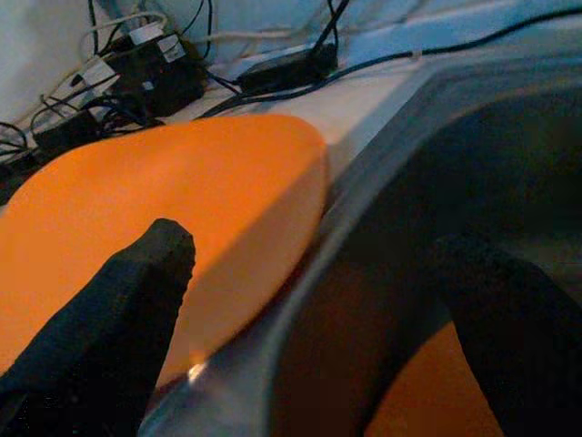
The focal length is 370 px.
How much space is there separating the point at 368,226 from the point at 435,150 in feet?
0.307

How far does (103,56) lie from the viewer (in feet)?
1.884

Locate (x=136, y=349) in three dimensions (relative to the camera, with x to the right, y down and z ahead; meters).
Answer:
(-0.028, 0.025, 0.066)

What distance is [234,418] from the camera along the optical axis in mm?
136

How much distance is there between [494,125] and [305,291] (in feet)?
0.690

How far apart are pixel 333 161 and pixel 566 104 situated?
177 mm

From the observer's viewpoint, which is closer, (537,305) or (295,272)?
(537,305)

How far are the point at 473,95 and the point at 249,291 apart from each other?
0.800 ft

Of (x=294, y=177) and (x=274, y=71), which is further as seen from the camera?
(x=274, y=71)

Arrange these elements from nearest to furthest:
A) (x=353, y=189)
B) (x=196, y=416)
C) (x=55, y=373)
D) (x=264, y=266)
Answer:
(x=55, y=373) < (x=196, y=416) < (x=264, y=266) < (x=353, y=189)

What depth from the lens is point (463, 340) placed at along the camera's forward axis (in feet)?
0.286

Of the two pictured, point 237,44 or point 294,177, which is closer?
point 294,177

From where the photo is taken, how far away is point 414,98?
12.58 inches

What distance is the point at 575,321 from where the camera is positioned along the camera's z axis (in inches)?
2.45

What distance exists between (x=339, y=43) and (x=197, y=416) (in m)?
0.430

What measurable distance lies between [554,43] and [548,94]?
0.072 metres

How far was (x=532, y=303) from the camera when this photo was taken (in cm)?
6.7

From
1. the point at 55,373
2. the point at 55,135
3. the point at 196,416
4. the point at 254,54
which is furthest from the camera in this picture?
the point at 254,54

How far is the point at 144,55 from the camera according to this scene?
545mm

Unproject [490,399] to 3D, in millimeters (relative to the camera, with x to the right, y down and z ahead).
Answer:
(43, 40, 78)

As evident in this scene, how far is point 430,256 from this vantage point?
3.98 inches

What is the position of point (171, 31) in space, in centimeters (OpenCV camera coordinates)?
(-19.3, -29.4, 58.3)

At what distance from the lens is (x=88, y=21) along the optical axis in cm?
66.1
